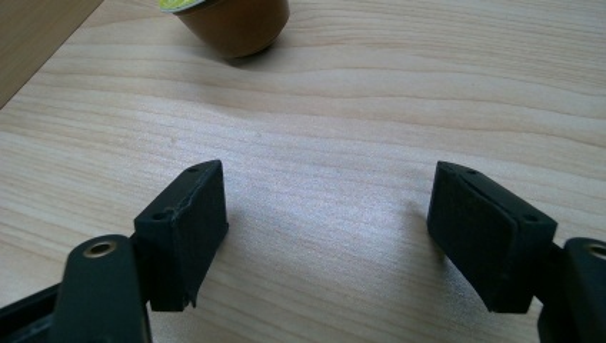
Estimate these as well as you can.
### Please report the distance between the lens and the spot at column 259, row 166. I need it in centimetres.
About 11.5 centimetres.

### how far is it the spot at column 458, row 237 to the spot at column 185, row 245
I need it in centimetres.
6.4 centimetres

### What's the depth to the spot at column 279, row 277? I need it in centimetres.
Maybe 9.6 centimetres.

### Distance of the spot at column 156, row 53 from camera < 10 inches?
Yes

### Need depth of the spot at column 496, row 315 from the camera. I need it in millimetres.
Roughly 91 millimetres.

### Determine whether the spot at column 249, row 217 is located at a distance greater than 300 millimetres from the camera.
No

